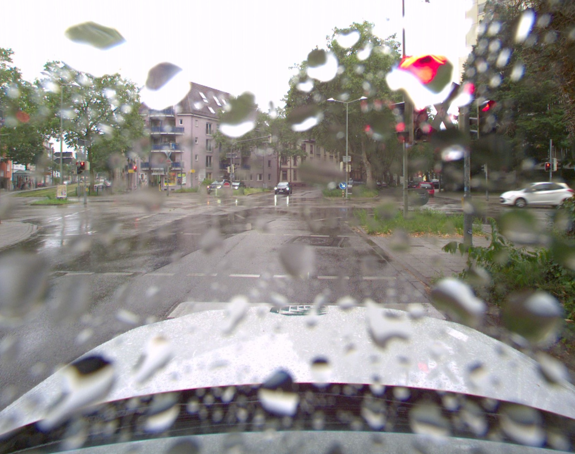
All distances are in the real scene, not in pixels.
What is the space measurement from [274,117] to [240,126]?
8674 mm

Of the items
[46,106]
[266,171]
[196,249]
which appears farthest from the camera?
[266,171]

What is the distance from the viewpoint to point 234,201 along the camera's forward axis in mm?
30199

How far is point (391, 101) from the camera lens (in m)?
7.02

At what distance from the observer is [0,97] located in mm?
7802

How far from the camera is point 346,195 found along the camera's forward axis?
1070 inches

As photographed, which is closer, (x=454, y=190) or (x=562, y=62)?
(x=562, y=62)

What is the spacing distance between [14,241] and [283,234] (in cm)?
697

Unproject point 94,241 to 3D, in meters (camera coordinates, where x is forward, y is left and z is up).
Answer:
(8.64, 4.81, -0.34)

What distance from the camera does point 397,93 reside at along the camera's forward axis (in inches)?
269

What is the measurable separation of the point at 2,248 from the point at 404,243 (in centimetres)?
927

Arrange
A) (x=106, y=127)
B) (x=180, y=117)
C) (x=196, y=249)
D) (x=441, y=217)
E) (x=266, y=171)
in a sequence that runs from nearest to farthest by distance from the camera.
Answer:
(x=196, y=249) < (x=441, y=217) < (x=106, y=127) < (x=180, y=117) < (x=266, y=171)

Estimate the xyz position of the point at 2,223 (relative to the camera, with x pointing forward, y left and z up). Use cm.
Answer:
(1297, 1066, 18)

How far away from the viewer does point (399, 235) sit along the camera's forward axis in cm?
907

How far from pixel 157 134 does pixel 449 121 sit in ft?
172

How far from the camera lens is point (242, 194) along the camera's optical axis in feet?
115

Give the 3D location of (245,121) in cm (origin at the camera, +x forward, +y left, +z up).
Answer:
(5514, 713, 1747)

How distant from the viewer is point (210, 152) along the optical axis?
56.1 m

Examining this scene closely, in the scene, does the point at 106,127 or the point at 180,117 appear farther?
the point at 180,117

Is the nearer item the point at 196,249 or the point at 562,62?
the point at 562,62

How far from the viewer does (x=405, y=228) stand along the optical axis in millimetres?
9533

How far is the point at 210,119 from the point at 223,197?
3041cm

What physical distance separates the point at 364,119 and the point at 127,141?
25343 mm
